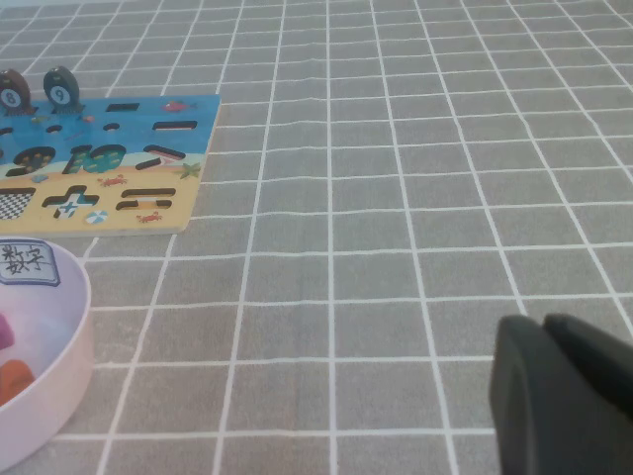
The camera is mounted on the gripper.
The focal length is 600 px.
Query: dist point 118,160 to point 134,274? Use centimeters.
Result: 12.2
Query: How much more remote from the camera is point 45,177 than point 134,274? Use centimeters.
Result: 7.6
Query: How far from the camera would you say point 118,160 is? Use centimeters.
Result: 42.7
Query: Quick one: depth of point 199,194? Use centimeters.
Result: 39.5
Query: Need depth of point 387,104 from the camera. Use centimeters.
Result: 47.3
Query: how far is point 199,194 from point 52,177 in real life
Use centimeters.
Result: 10.6
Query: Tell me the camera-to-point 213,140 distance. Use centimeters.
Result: 44.7
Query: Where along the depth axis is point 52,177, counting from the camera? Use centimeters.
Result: 41.5
